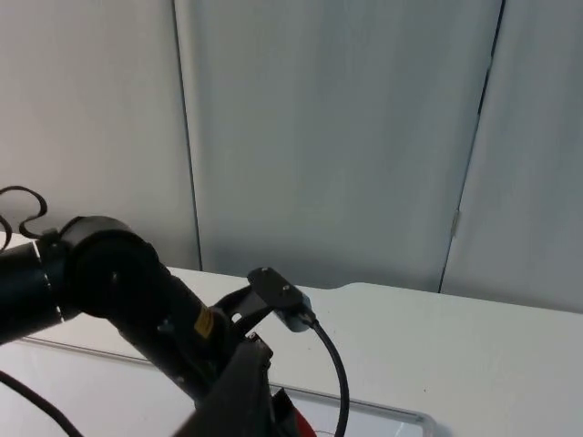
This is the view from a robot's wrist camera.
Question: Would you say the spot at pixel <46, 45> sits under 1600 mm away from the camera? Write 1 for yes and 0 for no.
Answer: 1

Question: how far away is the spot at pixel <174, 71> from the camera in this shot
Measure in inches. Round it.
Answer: ~30 in

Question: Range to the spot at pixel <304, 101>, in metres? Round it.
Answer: ~0.75 m

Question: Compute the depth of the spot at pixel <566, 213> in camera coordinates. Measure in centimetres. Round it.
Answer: ~75 cm

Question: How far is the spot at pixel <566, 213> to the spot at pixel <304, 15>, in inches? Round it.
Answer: ~17 in

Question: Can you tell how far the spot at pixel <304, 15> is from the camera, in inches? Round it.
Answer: ~27 in

